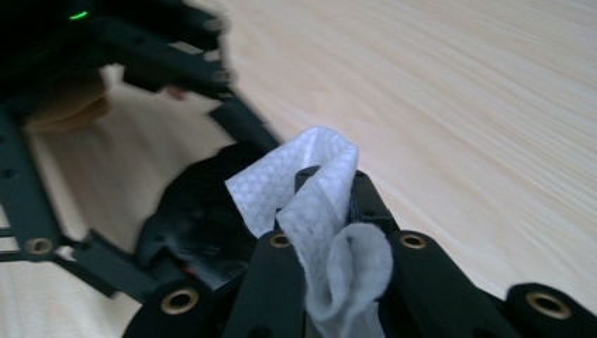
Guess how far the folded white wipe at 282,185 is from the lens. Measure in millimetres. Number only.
88

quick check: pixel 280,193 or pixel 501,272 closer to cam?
pixel 280,193

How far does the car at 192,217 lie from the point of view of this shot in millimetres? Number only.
124

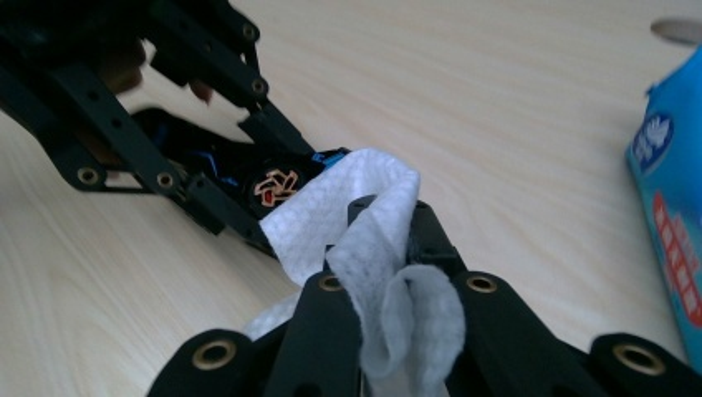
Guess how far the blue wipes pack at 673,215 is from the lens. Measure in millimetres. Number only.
150

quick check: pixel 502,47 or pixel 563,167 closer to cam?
pixel 563,167

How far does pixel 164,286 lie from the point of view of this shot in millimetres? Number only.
187

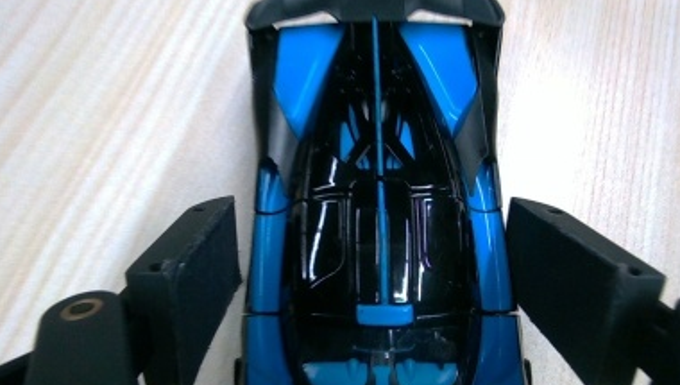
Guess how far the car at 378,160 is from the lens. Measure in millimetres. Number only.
83

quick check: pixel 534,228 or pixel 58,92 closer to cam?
pixel 534,228

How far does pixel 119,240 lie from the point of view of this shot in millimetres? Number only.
121

